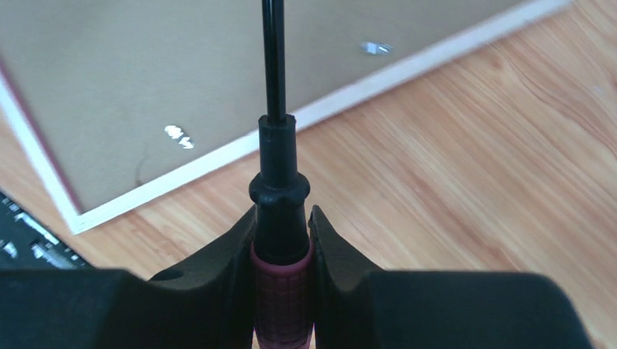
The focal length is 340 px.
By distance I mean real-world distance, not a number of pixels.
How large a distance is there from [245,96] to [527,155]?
238mm

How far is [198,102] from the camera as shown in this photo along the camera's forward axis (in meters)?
0.27

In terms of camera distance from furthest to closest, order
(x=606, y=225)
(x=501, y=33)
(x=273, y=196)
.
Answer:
(x=606, y=225) → (x=501, y=33) → (x=273, y=196)

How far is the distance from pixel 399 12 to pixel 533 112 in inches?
5.41

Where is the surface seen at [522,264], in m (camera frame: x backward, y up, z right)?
(-0.298, -0.078, 0.187)

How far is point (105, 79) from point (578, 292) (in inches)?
17.47

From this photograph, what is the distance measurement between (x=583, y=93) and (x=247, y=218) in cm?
29.7

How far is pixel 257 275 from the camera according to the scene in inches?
4.05

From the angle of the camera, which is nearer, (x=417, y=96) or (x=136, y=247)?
(x=417, y=96)

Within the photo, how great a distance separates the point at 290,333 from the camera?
106 mm

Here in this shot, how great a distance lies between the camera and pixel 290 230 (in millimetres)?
99

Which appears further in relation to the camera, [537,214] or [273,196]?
[537,214]

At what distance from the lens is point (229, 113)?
274mm

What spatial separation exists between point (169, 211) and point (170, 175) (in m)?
0.04

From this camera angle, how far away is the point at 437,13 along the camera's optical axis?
255 millimetres

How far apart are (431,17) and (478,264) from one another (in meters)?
0.21

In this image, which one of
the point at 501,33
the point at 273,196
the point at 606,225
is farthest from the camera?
the point at 606,225

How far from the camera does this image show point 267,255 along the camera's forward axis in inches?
3.98

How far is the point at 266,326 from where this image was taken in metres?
0.11

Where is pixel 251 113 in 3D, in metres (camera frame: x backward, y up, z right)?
(-0.273, 0.050, -0.046)

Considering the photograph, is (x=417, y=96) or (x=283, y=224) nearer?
(x=283, y=224)

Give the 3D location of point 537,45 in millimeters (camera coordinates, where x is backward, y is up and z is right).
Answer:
(-268, 103, 181)

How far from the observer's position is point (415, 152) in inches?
11.19
